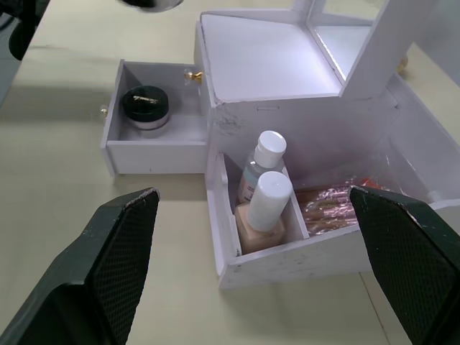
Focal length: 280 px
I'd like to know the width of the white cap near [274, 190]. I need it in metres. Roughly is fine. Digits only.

0.02

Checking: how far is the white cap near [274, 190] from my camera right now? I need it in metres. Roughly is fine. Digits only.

0.19

